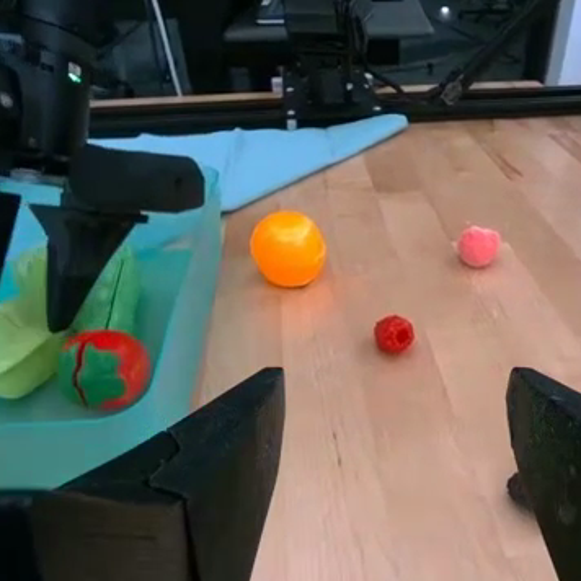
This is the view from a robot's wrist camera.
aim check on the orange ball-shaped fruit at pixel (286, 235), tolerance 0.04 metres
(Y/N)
N.

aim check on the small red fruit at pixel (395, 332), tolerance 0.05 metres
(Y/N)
N.

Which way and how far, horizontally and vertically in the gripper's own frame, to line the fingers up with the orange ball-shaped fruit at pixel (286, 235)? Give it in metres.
0.056 metres left, then 0.029 metres down.

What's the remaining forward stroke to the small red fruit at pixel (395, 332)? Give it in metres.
Approx. 0.201 metres.

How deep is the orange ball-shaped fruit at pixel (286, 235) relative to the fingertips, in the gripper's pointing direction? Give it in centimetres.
Approx. 26.7 centimetres.

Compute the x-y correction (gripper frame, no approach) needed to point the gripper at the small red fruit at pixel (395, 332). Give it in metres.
0.016 metres right, then 0.074 metres down.

